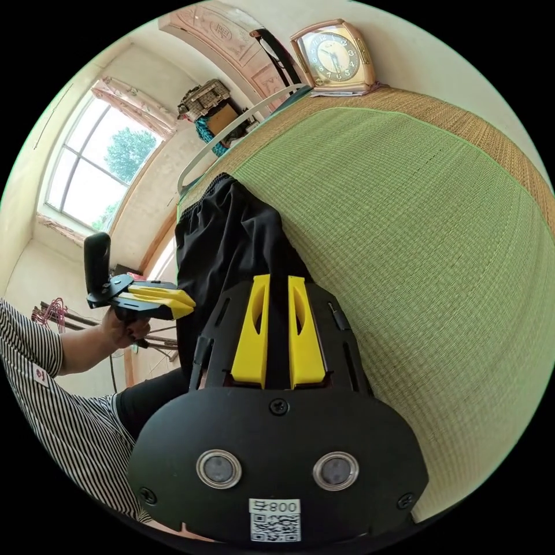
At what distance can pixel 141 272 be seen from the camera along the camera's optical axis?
2.32m

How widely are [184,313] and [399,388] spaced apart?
0.789ft

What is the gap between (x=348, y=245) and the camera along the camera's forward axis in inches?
6.06

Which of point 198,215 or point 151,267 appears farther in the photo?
point 151,267

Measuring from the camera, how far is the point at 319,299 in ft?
0.32

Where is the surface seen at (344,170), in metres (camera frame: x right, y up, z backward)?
(0.093, 0.157, -0.185)

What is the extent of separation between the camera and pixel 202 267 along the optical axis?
0.790 ft

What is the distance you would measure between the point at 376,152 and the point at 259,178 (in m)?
0.22

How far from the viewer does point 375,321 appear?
120 millimetres

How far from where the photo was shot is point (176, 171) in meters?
1.61

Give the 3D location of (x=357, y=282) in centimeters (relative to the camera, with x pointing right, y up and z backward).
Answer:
(7.2, 0.0, -13.9)

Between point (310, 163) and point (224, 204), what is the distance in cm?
16.0

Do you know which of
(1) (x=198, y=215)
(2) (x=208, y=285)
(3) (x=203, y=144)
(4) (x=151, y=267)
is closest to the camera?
(2) (x=208, y=285)

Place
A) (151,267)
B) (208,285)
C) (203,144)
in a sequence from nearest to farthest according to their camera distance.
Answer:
(208,285) < (203,144) < (151,267)

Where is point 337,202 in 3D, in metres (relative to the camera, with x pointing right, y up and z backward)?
(0.071, 0.098, -0.177)

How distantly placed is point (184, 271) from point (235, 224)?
12.4 cm

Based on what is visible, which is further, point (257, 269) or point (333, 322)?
point (257, 269)

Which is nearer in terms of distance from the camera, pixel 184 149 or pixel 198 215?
pixel 198 215

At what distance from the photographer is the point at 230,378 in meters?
0.06

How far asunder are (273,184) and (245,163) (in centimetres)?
17.8

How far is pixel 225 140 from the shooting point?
3.778 feet

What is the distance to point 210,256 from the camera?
0.788 feet

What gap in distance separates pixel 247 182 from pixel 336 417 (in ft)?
1.24
